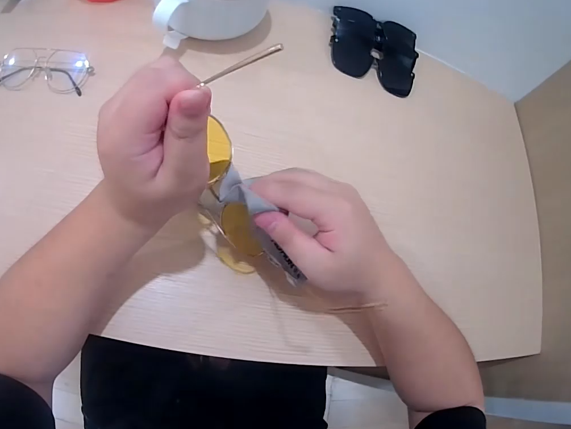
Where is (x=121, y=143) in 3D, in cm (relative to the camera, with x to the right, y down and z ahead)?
(-8.3, -3.6, 16.1)

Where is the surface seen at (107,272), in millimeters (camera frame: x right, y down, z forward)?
(-129, 43, 231)

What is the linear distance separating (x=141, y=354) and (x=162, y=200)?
35.9 cm

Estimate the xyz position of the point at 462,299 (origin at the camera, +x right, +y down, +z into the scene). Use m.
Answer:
(0.279, 0.130, 0.484)

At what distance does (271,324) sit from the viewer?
13.27 inches

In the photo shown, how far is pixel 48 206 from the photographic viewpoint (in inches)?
11.75

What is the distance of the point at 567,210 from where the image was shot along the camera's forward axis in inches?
21.85

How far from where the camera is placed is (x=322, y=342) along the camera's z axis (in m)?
0.35

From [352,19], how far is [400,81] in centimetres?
12.1

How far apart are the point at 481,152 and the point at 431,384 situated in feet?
1.35

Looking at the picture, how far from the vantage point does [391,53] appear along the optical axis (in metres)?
0.49

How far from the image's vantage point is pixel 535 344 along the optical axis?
1.538 ft

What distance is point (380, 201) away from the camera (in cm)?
47.9

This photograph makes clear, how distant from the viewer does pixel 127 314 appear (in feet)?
0.97

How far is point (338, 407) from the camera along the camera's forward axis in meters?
1.12

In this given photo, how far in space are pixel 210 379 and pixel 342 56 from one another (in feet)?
1.68

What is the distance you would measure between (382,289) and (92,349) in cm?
43.9
